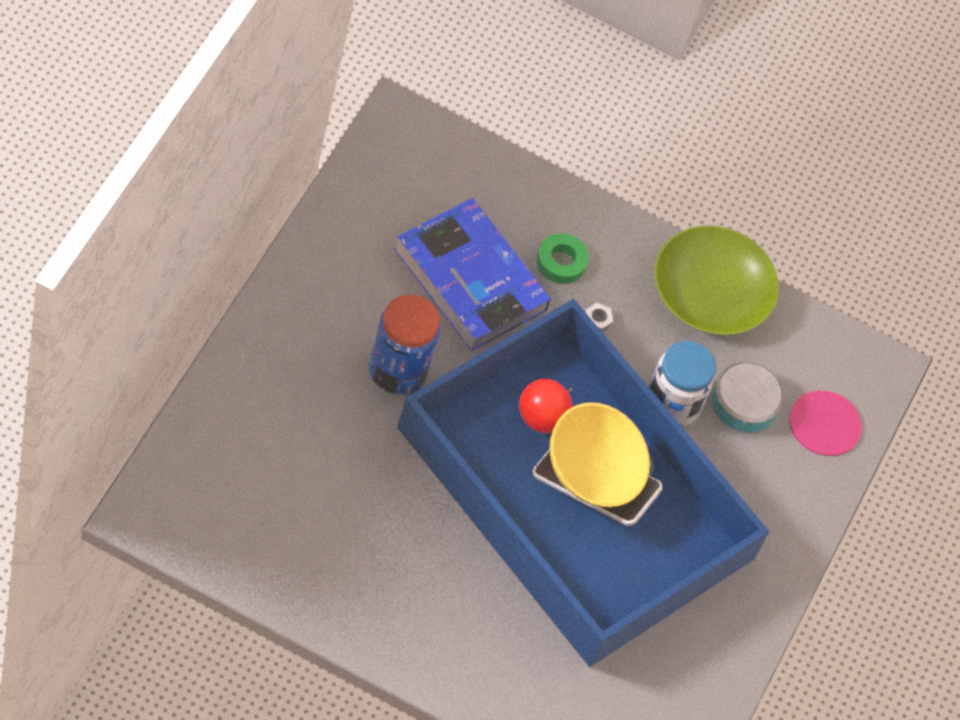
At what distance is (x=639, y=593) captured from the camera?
12.673 ft

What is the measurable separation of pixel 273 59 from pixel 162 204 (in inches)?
10.83

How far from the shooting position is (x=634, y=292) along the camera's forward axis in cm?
407.8

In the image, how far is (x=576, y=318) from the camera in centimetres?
397.0

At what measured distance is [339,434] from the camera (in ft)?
12.820

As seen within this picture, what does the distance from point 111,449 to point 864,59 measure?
1867 millimetres

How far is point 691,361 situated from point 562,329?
7.11 inches

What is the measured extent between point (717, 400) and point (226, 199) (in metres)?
0.651

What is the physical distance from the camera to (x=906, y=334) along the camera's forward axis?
16.956 feet

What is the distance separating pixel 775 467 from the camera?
3984 millimetres

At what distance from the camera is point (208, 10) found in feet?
17.262

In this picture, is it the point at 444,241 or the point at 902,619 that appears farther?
the point at 902,619

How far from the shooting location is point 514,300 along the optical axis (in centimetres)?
400.7

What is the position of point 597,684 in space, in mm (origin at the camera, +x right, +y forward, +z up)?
(138, 3797, -380)

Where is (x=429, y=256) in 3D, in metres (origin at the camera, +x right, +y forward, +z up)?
(-0.063, 4.019, 0.128)

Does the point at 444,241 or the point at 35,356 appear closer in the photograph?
the point at 35,356

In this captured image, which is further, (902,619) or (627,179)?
(627,179)

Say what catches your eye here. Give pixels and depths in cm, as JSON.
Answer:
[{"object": "bowl", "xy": [716, 280], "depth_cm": 410.2}, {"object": "coaster", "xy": [825, 423], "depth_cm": 402.2}]
